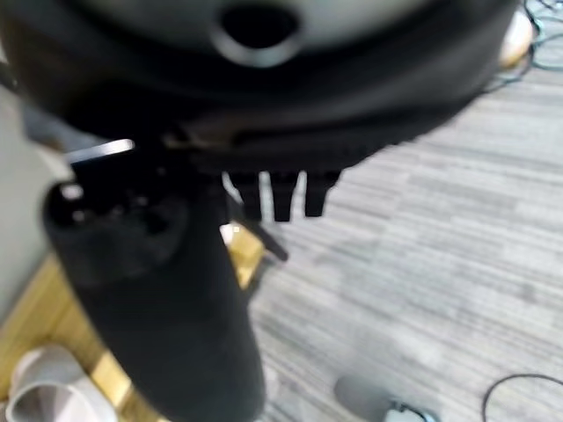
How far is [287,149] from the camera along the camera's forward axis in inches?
2.41

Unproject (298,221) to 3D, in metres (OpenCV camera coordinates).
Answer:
(0.049, 0.004, 0.699)

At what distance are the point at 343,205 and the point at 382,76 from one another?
0.639 meters

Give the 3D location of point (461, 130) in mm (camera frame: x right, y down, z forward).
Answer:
(438, -218, 632)

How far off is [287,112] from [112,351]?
0.286 ft

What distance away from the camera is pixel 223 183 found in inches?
3.06

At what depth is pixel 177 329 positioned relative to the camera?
3.12 inches

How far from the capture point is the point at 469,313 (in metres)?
0.504

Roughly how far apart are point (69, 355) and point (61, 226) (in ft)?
1.657

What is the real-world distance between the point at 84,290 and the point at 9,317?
21.47 inches

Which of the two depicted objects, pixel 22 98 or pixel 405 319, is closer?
pixel 22 98

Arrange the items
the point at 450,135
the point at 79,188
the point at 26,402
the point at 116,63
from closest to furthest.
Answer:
the point at 116,63 → the point at 79,188 → the point at 26,402 → the point at 450,135

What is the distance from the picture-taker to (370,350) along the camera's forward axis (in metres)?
0.535

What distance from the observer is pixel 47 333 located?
45.5 cm

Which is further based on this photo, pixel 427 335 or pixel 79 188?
pixel 427 335

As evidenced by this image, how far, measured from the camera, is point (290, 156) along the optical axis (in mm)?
64

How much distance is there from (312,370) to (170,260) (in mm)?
585

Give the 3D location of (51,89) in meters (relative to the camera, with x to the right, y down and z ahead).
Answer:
(-0.042, -0.024, 0.048)

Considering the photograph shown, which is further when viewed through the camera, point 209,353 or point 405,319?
point 405,319

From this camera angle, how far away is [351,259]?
0.614 m

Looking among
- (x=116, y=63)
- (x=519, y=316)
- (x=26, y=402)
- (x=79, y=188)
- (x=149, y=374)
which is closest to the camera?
(x=116, y=63)

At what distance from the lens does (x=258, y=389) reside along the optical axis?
11.8cm

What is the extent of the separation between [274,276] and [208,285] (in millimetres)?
601
